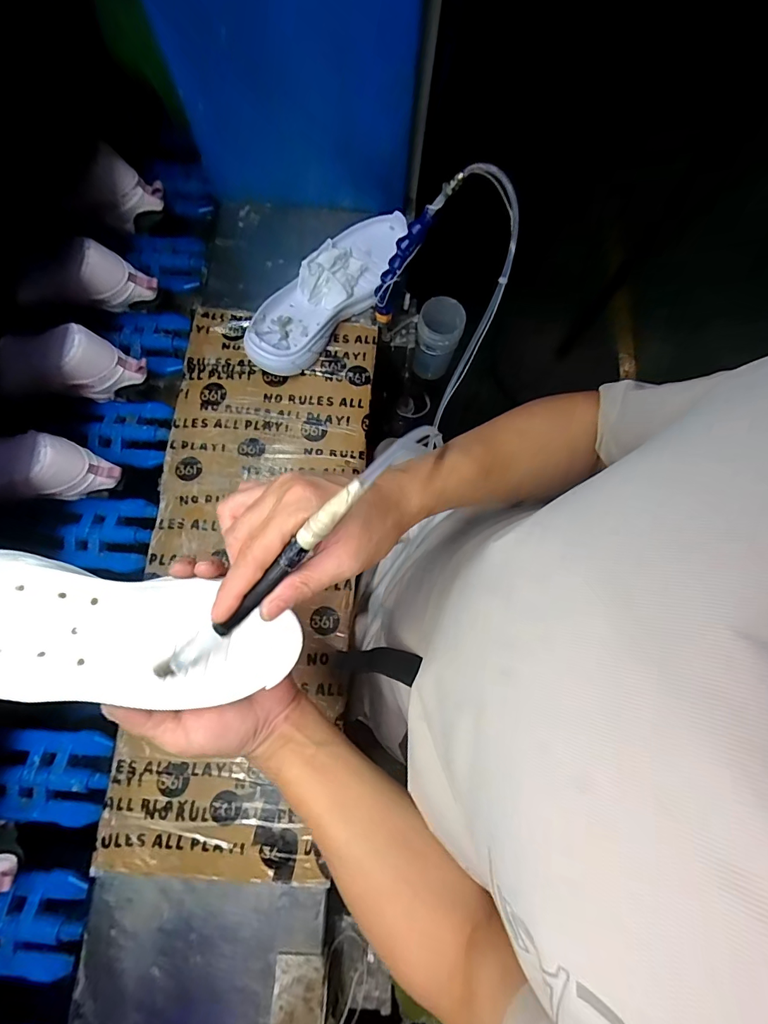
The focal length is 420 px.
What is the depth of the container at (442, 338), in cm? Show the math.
Endpoints: (446, 296), (428, 380)
Actual size ≈ 14.2 cm
Size in pixels = √((446 − 428)² + (380 − 296)²) = 86 px
Distance from the camera = focal length × actual size / size in pixels = 420 × 14.2 / 86 = 69.3 cm
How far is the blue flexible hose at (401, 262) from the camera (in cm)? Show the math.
Endpoints: (427, 207), (377, 313)
Actual size ≈ 14.5 cm
Size in pixels = √((427 − 377)² + (313 − 207)²) = 117 px
Distance from the camera = focal length × actual size / size in pixels = 420 × 14.5 / 117 = 52.1 cm
